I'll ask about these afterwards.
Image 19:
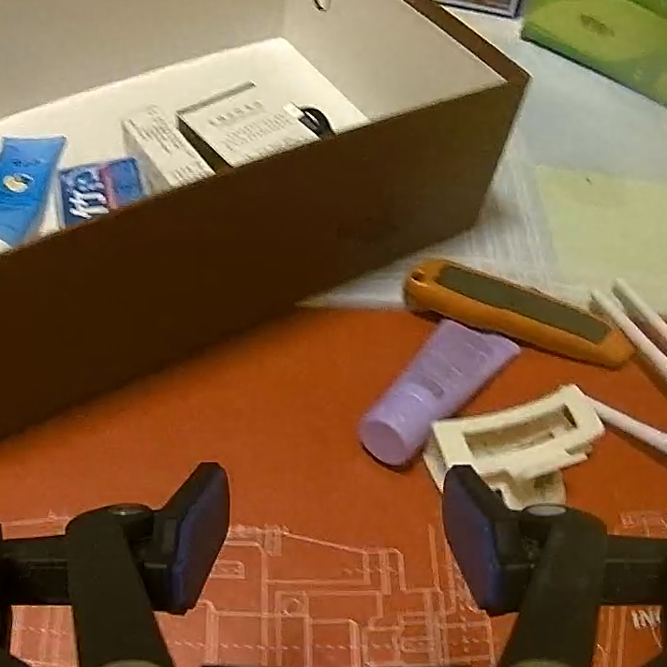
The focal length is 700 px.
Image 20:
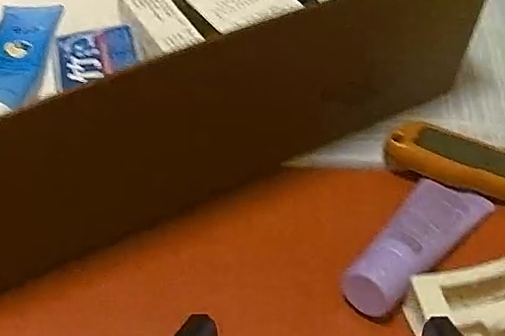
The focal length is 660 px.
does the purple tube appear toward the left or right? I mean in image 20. right
